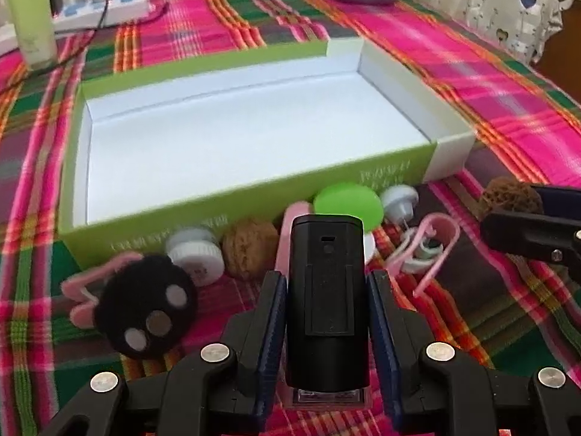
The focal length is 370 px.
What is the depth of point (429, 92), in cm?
25.1
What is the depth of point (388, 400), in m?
0.07
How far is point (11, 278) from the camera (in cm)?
14.6
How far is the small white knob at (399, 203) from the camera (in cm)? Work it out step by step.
True span ~ 2.2 cm
Endpoints: (399, 184), (399, 225)
Span in pixels = 225 - 184 = 41 px
Depth = focal length * true span / span in pixels = 370 * 2.2 / 41 = 19.9 cm
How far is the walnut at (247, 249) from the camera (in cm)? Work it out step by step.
True span ~ 2.9 cm
Endpoints: (241, 279), (254, 218)
Span in pixels = sqrt((254 - 241)**2 + (279 - 218)**2) = 62 px
Depth = focal length * true span / span in pixels = 370 * 2.9 / 62 = 17.3 cm
